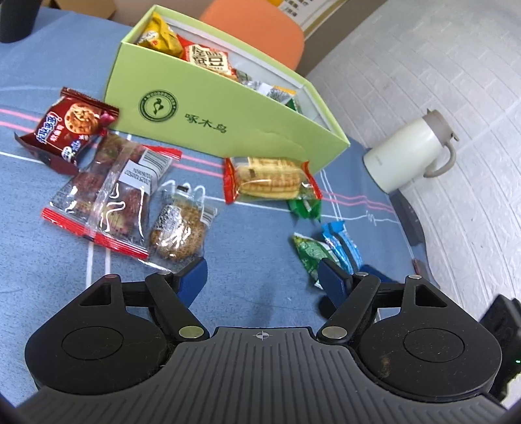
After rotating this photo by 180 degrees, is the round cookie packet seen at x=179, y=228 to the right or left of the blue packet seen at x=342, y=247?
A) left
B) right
B)
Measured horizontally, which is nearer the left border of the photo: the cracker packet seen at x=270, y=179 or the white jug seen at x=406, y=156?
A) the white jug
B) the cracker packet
B)
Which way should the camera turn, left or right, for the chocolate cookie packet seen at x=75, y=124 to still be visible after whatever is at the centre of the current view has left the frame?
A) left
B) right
A)
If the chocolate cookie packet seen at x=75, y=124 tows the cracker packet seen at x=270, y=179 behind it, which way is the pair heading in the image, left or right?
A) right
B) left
B)
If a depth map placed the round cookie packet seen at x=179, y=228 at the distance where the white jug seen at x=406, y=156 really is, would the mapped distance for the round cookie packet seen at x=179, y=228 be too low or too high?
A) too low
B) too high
B)
